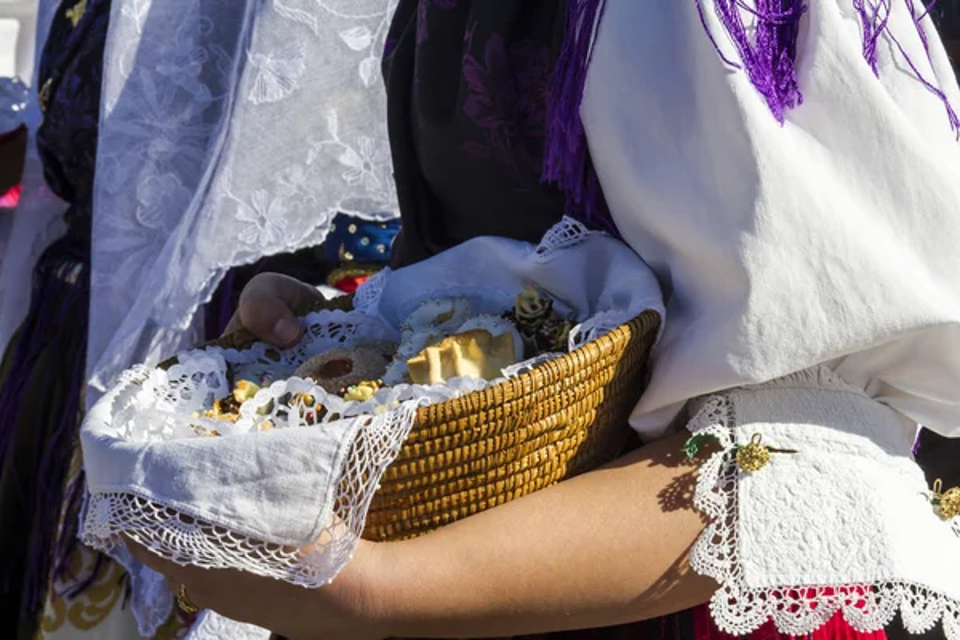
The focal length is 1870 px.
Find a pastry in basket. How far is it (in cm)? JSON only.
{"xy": [343, 368], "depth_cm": 123.1}
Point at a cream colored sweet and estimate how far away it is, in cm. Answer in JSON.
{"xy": [464, 357], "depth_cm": 115.9}
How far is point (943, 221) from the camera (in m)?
1.09
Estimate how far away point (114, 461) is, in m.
1.08
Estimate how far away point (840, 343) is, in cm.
107.6
